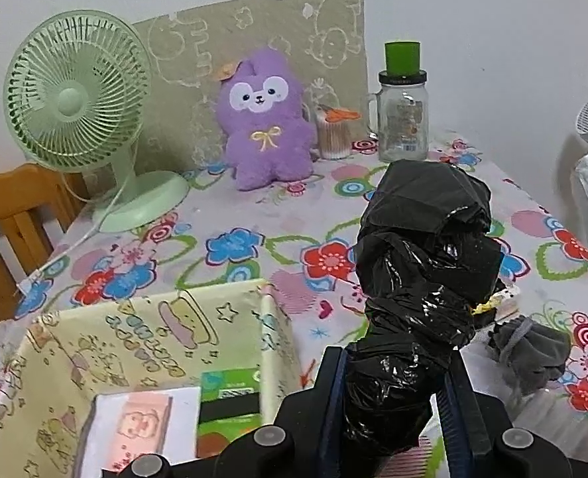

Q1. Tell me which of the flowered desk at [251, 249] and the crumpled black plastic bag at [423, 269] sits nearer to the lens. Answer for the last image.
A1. the crumpled black plastic bag

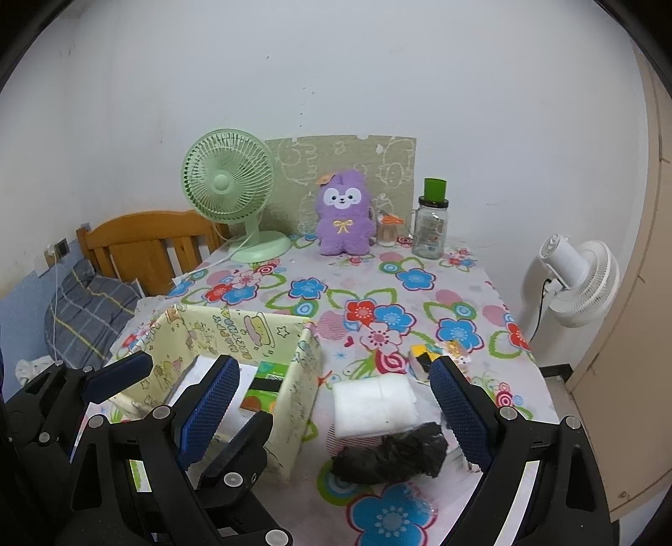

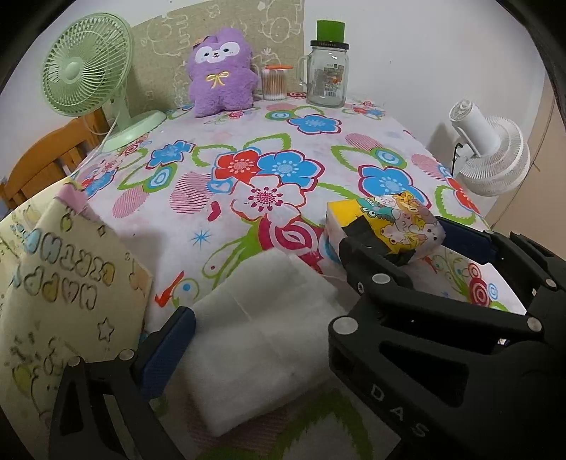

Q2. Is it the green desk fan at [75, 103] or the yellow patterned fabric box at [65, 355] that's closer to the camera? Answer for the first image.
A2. the yellow patterned fabric box

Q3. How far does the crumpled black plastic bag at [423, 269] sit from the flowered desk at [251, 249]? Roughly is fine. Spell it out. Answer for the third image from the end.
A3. fifteen inches

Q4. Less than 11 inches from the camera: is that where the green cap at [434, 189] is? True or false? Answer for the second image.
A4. false

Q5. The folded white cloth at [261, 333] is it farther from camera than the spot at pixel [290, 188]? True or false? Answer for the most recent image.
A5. false

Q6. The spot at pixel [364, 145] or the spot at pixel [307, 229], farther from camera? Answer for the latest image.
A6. the spot at pixel [364, 145]

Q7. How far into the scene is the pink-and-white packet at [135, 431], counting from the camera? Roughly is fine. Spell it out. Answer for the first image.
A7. ten inches

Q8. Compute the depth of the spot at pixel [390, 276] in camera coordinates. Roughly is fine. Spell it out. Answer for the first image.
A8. four inches

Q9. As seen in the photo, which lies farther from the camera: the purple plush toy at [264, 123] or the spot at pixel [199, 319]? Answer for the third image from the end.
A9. the purple plush toy at [264, 123]

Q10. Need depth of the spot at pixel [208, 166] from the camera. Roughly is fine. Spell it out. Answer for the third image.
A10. nine inches

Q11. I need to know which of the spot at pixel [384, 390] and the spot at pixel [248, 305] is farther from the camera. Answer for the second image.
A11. the spot at pixel [248, 305]

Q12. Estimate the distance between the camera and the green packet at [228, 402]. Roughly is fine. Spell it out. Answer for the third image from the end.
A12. ten inches

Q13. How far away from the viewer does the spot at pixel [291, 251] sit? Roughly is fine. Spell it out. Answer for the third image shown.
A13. six inches

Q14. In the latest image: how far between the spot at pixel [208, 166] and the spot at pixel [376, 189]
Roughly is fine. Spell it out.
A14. seven inches

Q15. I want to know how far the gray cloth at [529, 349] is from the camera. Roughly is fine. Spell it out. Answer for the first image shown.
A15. nine inches

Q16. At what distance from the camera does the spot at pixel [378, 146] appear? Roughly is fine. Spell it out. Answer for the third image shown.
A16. ten inches

